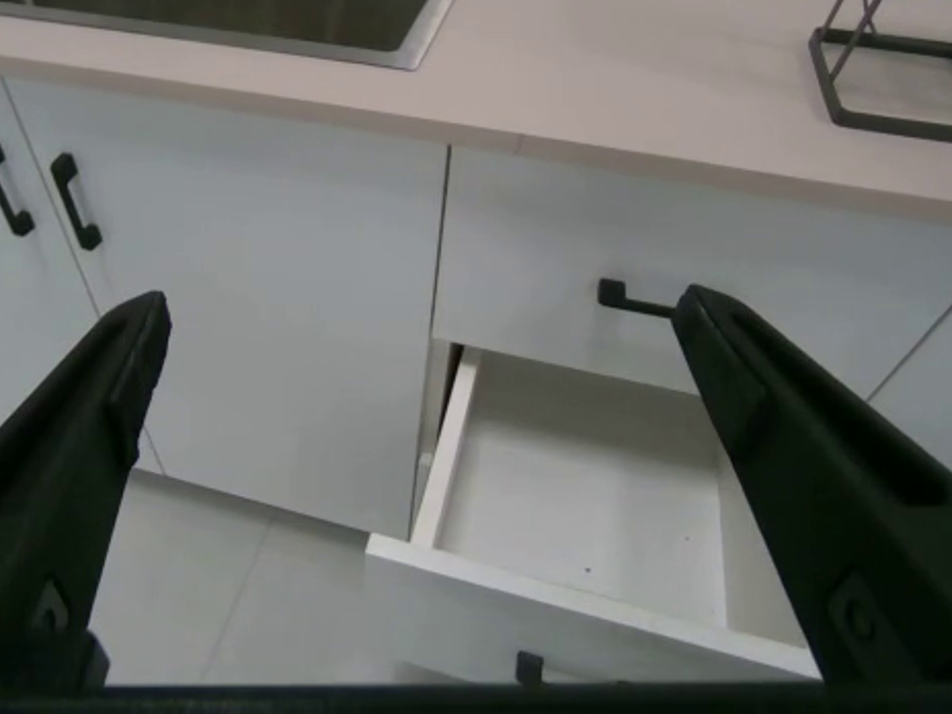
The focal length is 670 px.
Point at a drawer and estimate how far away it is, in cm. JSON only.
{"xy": [854, 275], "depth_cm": 48.6}
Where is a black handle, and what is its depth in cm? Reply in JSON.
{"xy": [64, 169], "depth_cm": 59.9}
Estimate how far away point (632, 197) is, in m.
0.488
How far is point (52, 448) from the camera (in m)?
0.090
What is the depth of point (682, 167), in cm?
44.7
